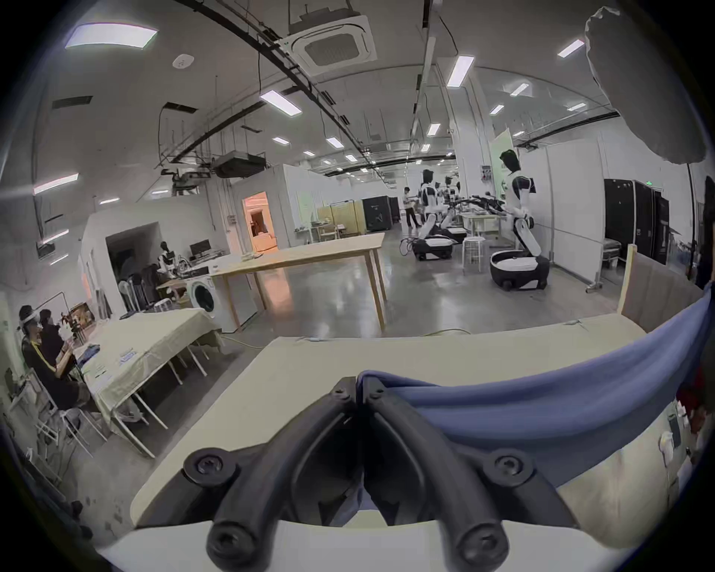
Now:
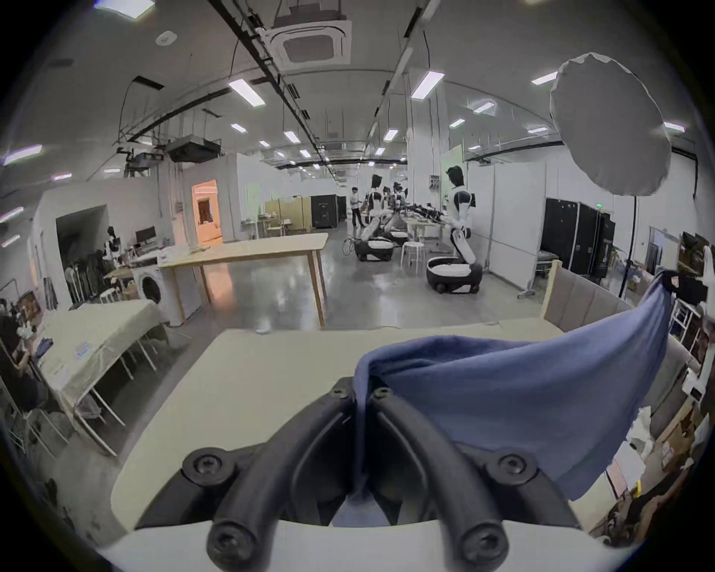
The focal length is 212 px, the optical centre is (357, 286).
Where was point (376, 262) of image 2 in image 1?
[436, 261]
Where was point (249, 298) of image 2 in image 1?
[306, 303]
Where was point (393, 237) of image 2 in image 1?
[450, 234]
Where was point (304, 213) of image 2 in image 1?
[357, 216]
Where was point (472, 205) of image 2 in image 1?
[532, 190]
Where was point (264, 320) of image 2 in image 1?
[322, 325]
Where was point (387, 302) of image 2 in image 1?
[448, 303]
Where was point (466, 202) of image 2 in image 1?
[525, 188]
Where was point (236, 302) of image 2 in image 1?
[293, 308]
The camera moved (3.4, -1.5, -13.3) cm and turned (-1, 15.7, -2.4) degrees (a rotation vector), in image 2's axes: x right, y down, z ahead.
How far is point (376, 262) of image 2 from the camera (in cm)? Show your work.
In image 1: (436, 261)
Lens distortion: small
With the camera's turn undone = (436, 261) rotated by (1, -15.7, 2.4) degrees = (376, 261)
Parallax in y = 261 - 262 = -1 px, too small to triangulate
Depth by eye ≈ 381.0 cm
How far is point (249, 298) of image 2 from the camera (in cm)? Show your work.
In image 1: (306, 303)
Lens distortion: too large to triangulate
Depth by eye ≈ 265.5 cm
